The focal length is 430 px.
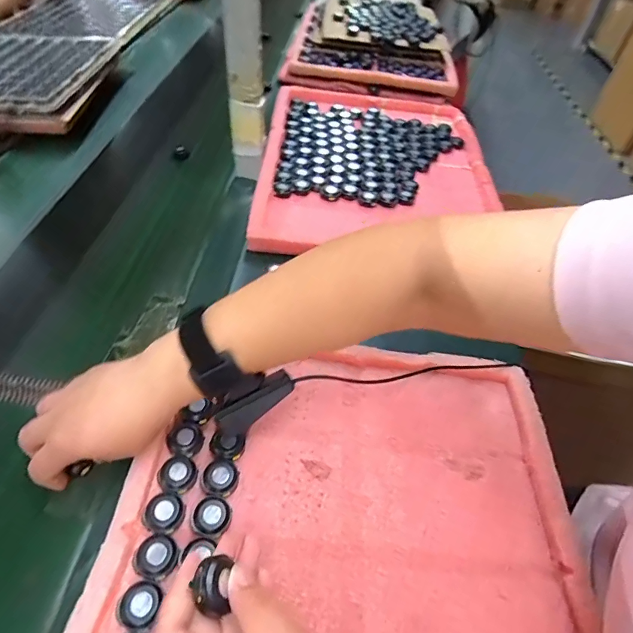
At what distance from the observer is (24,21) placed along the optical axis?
1.258m

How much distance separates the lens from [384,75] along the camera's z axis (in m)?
0.974

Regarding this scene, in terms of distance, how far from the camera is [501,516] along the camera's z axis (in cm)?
37.1

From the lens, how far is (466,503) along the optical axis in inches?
14.79

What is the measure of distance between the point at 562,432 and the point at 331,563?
2.253ft

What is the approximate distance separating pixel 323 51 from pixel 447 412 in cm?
91.9

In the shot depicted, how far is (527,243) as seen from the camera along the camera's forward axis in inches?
9.89

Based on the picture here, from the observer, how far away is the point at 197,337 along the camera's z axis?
0.310m

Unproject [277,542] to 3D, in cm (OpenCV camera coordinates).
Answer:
(-3.0, 17.8, 33.7)

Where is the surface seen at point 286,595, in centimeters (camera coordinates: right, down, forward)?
(-2.2, 20.5, 31.4)

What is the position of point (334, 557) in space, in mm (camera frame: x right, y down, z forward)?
(14, 189, 335)

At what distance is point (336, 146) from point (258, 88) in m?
0.202

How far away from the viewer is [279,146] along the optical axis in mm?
736

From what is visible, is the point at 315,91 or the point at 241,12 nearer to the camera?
the point at 241,12

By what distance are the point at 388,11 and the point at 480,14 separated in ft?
3.820

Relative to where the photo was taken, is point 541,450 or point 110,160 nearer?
point 541,450

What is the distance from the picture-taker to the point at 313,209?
638mm

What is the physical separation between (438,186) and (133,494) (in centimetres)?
62.5

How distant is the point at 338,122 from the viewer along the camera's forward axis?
82.4cm

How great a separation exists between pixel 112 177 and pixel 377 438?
826mm

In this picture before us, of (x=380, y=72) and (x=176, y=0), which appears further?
(x=176, y=0)

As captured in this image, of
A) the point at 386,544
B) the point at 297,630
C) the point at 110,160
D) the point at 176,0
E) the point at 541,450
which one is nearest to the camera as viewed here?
the point at 297,630

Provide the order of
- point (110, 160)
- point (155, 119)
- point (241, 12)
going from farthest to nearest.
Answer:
point (155, 119) → point (110, 160) → point (241, 12)
